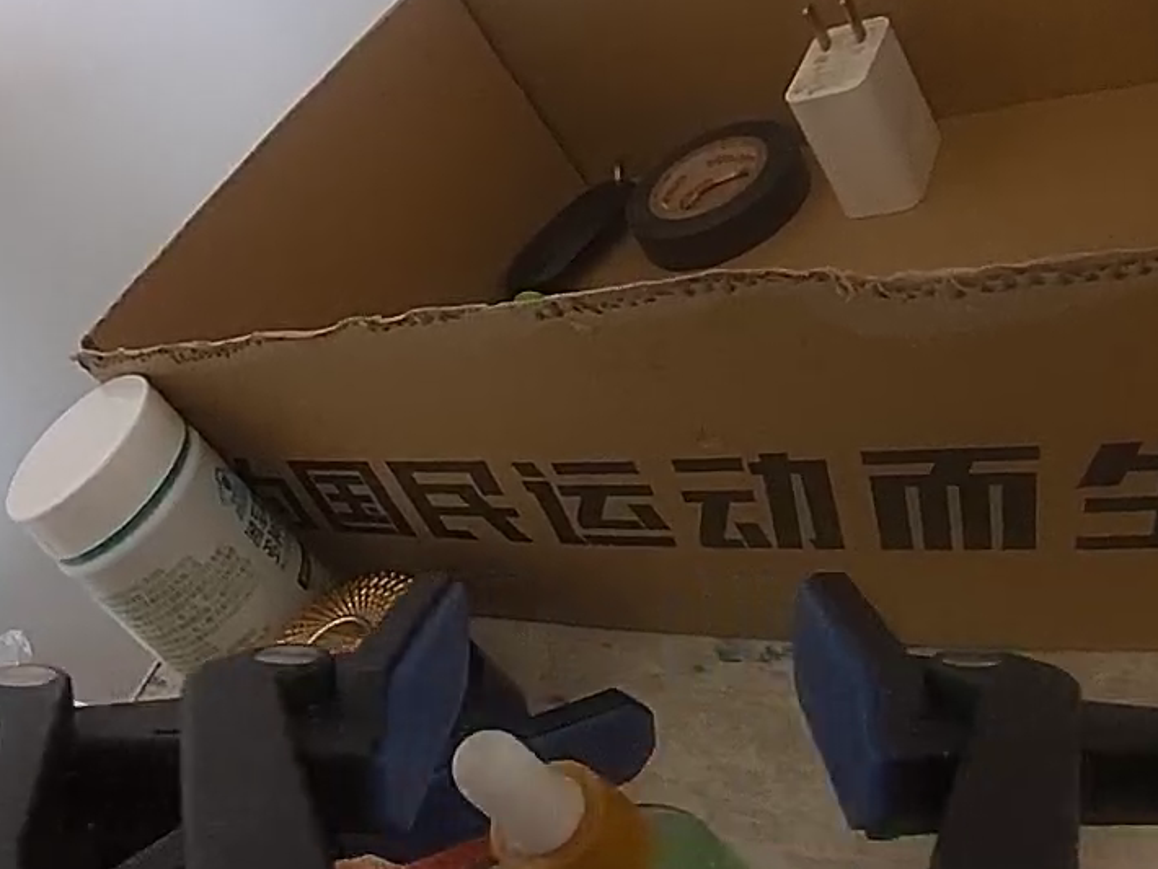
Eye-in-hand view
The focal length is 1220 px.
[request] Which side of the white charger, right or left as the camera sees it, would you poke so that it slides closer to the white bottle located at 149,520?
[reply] right
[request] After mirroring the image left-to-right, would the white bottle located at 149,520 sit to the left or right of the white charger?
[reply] right
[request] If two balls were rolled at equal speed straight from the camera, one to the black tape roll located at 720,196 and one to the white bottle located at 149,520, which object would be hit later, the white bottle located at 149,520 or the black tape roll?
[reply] the black tape roll
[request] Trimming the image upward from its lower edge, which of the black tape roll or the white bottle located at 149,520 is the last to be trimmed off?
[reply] the black tape roll
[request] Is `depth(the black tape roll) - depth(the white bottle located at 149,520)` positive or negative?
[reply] positive
